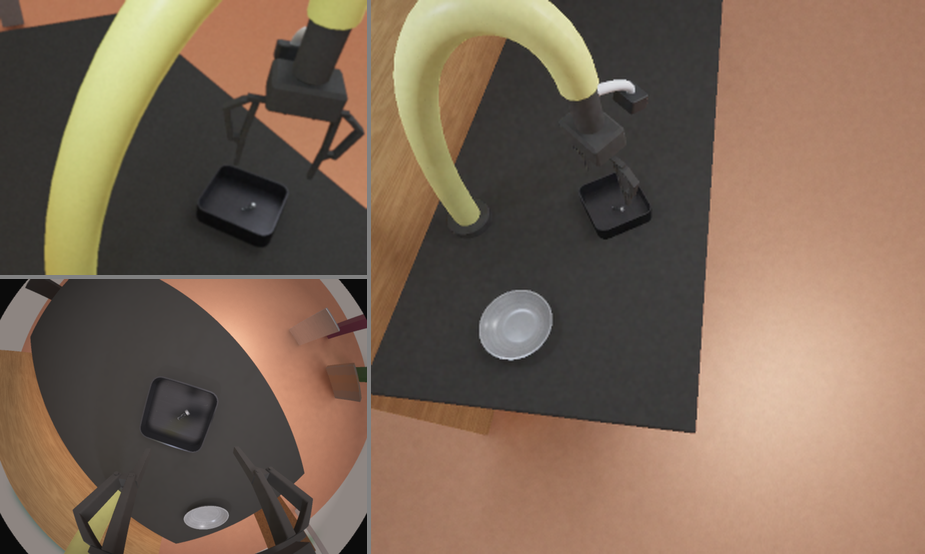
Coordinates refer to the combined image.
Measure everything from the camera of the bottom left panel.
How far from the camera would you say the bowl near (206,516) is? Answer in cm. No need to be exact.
about 31 cm
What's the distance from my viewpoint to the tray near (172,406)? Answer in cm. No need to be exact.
about 26 cm
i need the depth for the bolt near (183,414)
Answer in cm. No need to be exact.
about 25 cm
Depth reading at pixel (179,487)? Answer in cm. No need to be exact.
about 30 cm
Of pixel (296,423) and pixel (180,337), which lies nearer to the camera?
pixel (180,337)
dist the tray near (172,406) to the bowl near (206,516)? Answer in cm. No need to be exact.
about 35 cm
